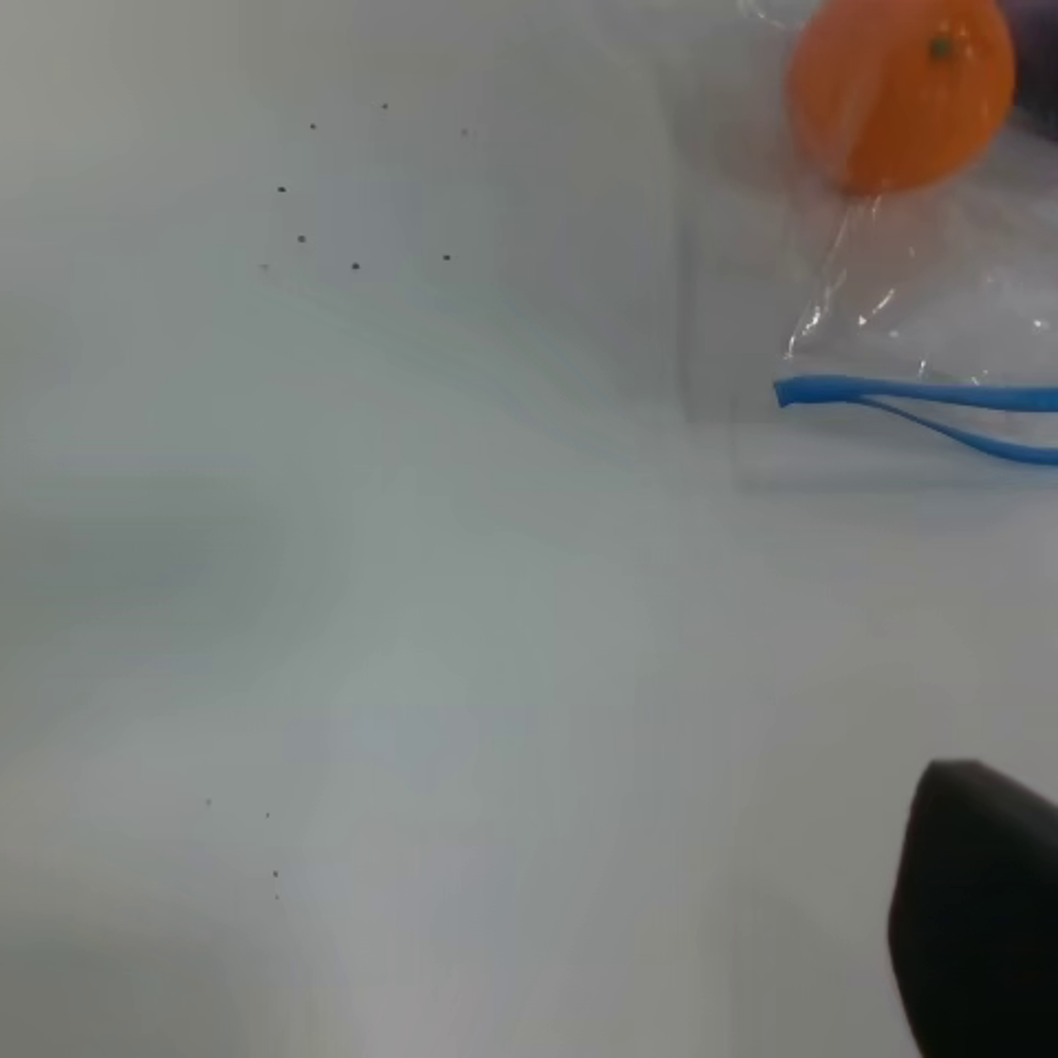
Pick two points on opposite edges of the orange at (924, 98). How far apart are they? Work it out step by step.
Physical size ≈ 8.4 cm
Opposite edges: (787, 98), (1012, 98)
Size in pixels = 1012 − 787 = 225 px
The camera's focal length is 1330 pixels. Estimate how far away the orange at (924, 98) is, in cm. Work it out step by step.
Depth = focal length × physical size ÷ size in pixels = 1330 × 8.4 ÷ 225 = 49.7 cm
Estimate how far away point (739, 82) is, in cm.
54.9
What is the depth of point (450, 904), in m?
0.38
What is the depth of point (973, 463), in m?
0.47
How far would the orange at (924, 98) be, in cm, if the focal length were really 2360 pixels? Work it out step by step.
Depth = focal length × physical size ÷ size in pixels = 2360 × 8.4 ÷ 225 = 88.1 cm
